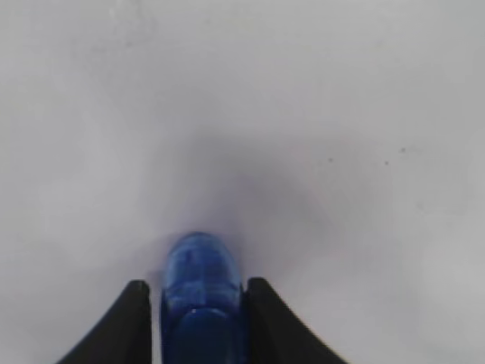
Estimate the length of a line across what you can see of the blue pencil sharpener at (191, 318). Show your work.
Physical span ≈ 1.9 cm
Endpoints: (160, 320), (243, 317)
Span in pixels = √((243 − 160)² + (320 − 317)²) = 83 px
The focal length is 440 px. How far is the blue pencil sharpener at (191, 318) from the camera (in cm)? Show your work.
Depth = focal length × physical span / span in pixels = 440 × 1.9 / 83 = 10.1 cm
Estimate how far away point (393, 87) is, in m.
0.115
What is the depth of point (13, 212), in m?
0.122
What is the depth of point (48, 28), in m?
0.108
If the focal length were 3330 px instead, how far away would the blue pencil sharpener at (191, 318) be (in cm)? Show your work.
Depth = focal length × physical span / span in pixels = 3330 × 1.9 / 83 = 76.2 cm
